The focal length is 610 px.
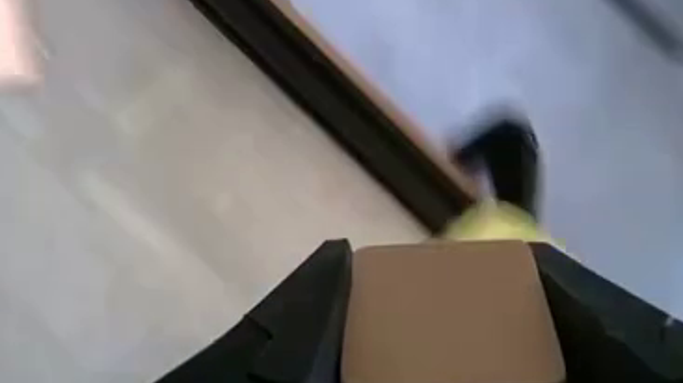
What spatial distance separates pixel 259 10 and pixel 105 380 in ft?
0.543

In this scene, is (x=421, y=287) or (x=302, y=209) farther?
(x=302, y=209)

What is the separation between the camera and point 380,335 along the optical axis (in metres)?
0.082

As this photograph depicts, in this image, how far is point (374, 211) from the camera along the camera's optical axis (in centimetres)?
27.3

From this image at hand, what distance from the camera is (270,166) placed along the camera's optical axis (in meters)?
0.267

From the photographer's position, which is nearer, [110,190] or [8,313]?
[8,313]

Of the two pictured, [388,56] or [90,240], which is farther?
[388,56]

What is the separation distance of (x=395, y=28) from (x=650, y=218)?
73.0cm

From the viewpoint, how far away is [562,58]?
56.67 inches

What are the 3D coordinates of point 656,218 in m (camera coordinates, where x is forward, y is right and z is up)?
(1.371, 0.730, -0.063)

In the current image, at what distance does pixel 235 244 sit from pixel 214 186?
26 millimetres

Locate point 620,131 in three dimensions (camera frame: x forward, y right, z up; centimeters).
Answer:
(142.2, 67.2, 14.5)

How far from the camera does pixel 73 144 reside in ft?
0.814

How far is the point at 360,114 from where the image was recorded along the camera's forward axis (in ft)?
0.899

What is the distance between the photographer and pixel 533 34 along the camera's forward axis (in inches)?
56.48

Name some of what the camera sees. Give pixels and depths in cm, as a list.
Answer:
- tan block [449,315]: 8.4 cm

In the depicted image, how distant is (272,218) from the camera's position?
260 mm

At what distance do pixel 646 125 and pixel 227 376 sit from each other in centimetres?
159.5
